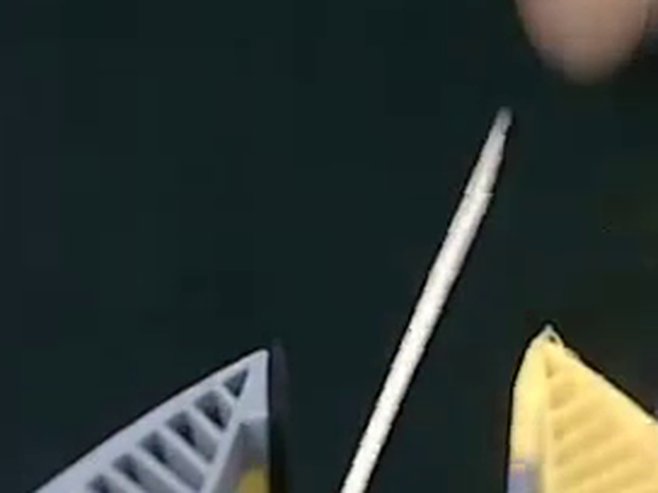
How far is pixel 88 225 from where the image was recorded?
0.33 meters

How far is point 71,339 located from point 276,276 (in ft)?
0.20

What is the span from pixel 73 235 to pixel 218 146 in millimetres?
52

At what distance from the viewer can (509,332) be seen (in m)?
0.32

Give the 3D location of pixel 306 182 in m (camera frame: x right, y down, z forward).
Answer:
(-0.007, -0.020, 0.342)

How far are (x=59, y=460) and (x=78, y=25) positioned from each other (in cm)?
14.3

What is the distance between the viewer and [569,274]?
0.33 metres

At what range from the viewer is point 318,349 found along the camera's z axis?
32.0 centimetres

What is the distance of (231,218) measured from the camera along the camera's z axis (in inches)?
13.23

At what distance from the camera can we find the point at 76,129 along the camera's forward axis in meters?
0.35

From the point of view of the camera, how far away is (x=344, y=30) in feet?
1.20

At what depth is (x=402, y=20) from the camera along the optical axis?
1.204ft

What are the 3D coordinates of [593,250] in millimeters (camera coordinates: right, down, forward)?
(81, 1, 335)

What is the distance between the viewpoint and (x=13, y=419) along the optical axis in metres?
0.31

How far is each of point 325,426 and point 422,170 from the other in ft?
0.28

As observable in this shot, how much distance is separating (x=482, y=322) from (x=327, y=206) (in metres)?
0.06

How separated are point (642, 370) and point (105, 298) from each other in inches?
6.20

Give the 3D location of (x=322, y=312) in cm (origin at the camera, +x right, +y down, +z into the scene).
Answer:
(-0.2, 1.9, 32.5)
